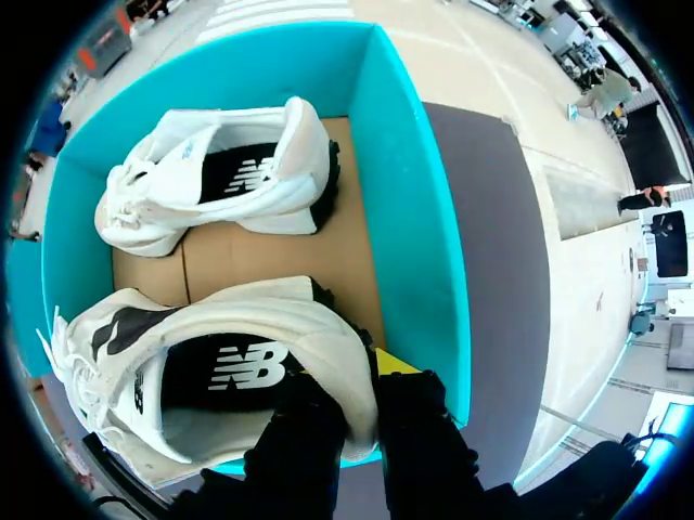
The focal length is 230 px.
the box wall at (407, 195) depth value (mm) = 136
the spot at (295, 246) depth value (mm) = 220
the spot at (509, 395) depth value (mm) = 279
the spot at (365, 128) depth value (mm) = 181
